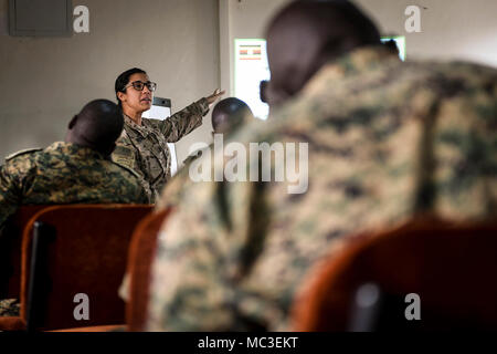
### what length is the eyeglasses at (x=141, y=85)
about 0.5 feet

